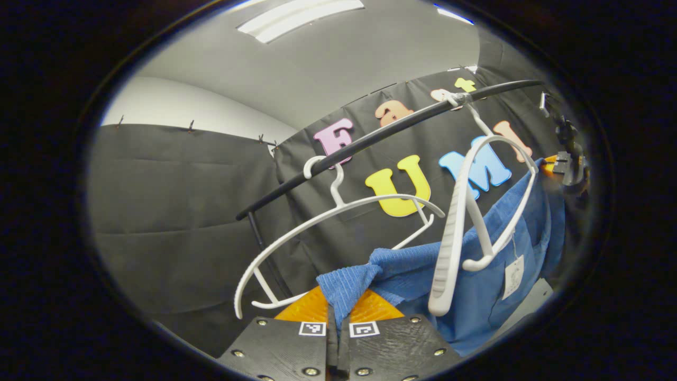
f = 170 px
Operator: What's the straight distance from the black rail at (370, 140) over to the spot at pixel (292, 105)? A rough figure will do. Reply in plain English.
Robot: Roughly 2.31 meters in a straight line.
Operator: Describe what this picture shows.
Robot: A gripper holds a blue ribbed garment near white hangers on a black rail, with colourful letters on a dark curtain behind.
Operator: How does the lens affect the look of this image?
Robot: Fisheye distortion with dark, rounded edges.
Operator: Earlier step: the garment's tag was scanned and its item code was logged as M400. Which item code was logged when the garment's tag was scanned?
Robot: The logged item code was M400.
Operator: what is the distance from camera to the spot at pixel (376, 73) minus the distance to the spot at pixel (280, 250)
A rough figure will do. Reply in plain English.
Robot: 0.86 meters more distance.
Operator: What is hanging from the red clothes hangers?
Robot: The hangers are white, not red.
